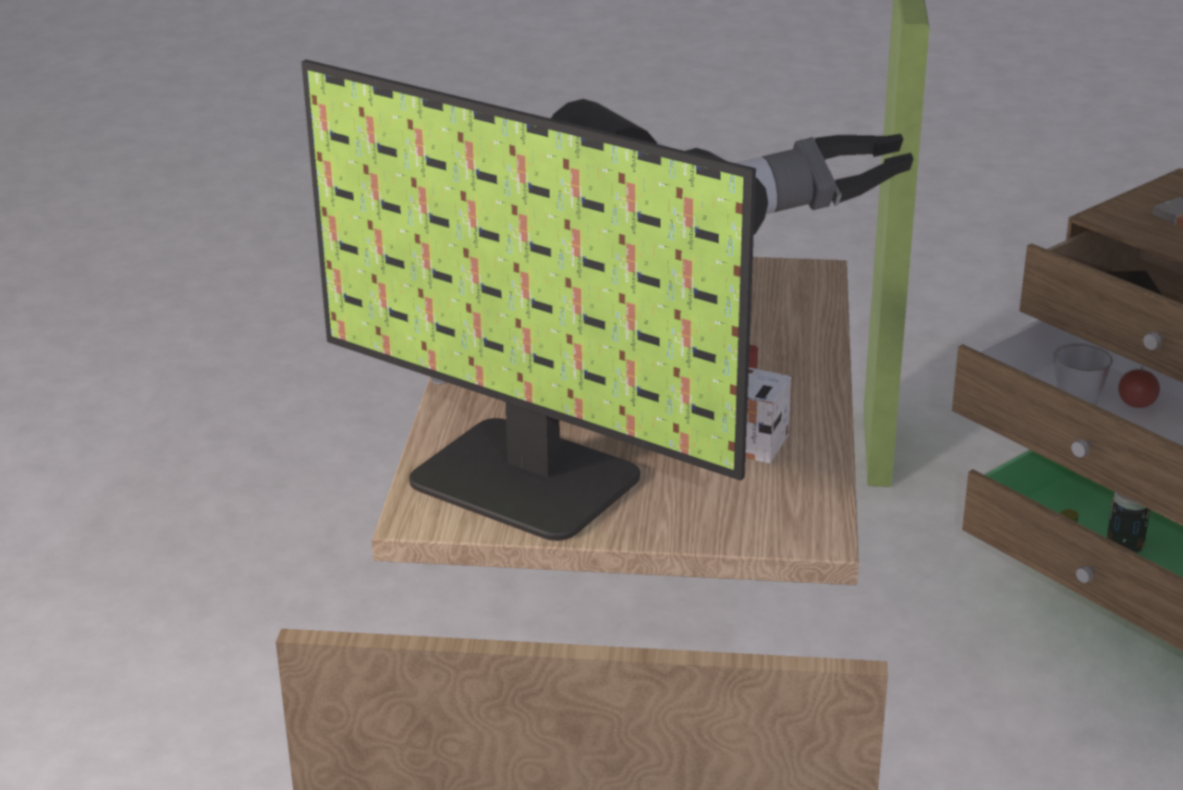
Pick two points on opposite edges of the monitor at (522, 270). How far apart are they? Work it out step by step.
Actual span ≈ 44.4 cm
Endpoints: (513, 527), (529, 113)
Apparent span = √((529 − 513)² + (527 − 113)²) = 414 px
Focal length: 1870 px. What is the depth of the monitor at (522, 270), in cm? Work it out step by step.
Distance from the camera = focal length × actual span / apparent span = 1870 × 44.4 / 414 = 200.6 cm
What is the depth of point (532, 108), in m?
5.32
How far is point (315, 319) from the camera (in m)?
4.21
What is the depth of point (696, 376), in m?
1.87
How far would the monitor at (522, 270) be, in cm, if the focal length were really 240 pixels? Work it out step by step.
Distance from the camera = focal length × actual span / apparent span = 240 × 44.4 / 414 = 25.7 cm
